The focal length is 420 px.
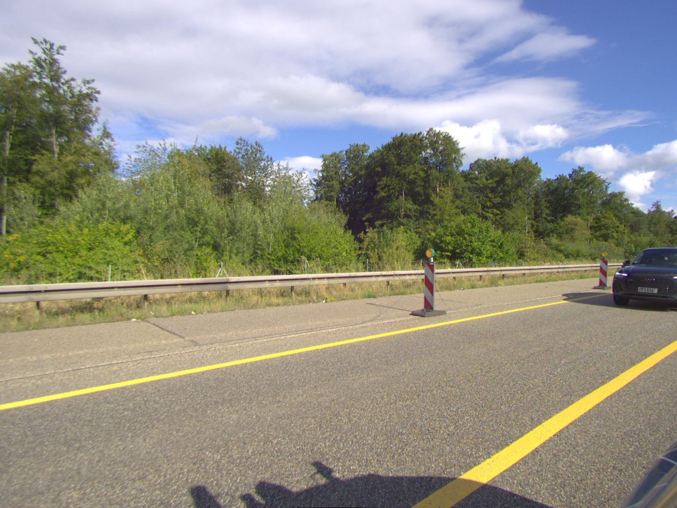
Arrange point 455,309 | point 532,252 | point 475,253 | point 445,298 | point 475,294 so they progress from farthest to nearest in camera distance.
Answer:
point 532,252 > point 475,253 > point 475,294 > point 445,298 > point 455,309

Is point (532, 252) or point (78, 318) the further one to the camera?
point (532, 252)

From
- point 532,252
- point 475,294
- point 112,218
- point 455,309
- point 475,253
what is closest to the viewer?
point 455,309

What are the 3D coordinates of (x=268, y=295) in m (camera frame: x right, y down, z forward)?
(-1.89, 1.07, 11.32)

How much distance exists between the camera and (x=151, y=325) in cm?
791

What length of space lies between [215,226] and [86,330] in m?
21.4

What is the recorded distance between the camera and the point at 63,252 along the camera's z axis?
16.4 metres

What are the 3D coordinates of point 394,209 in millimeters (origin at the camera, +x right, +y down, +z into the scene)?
(10523, -7969, 78250)

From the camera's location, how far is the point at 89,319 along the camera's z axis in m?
8.36

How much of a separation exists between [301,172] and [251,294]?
5082 cm

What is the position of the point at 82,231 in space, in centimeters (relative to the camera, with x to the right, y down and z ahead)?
(-1142, -96, 1863)

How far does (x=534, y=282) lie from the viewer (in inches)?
768

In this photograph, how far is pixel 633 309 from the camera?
10675mm

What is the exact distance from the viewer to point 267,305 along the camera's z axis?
35.0 feet

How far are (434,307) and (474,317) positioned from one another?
1483 mm

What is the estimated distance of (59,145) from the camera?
4748 cm

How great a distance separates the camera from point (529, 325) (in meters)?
8.35

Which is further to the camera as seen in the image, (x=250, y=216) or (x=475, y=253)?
(x=475, y=253)

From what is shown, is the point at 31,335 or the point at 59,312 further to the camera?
the point at 59,312

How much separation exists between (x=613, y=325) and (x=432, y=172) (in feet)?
239

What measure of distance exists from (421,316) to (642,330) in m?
4.09

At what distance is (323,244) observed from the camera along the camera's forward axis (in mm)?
23190

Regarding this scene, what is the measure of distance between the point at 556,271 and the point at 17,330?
24239mm
